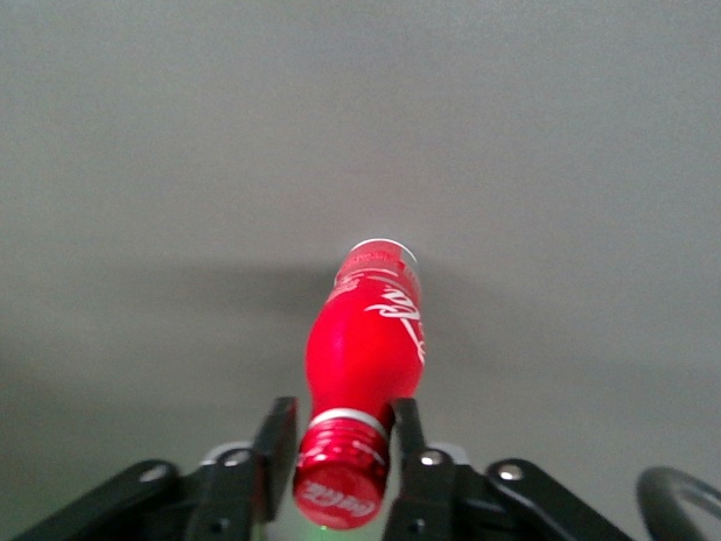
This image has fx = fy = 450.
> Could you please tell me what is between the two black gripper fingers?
The cap end of a red bottle is between the two black gripper fingers.
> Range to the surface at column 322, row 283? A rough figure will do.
30 centimeters
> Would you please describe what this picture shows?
The picture shows a red bottle with white lettering held between the black fingers of a gripper, against a plain grey background.
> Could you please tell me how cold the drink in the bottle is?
I'm sorry, but the drink's temperature can't be told from this photo.
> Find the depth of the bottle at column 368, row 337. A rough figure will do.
16 centimeters
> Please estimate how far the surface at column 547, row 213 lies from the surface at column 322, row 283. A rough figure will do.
15 centimeters
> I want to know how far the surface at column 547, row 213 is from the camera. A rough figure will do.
28 centimeters
